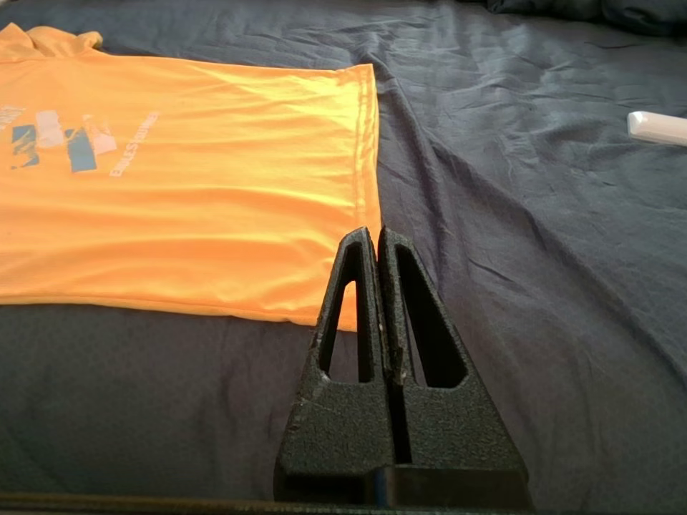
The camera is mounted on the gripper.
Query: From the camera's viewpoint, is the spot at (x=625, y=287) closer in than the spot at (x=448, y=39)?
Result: Yep.
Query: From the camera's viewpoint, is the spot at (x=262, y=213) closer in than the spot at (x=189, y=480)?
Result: Nope.
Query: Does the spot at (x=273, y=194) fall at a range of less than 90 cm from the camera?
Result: Yep.
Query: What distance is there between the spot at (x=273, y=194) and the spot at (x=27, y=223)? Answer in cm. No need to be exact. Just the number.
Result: 20
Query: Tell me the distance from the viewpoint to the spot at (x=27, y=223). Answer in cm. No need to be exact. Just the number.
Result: 38
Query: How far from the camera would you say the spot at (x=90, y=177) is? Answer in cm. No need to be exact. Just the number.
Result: 43
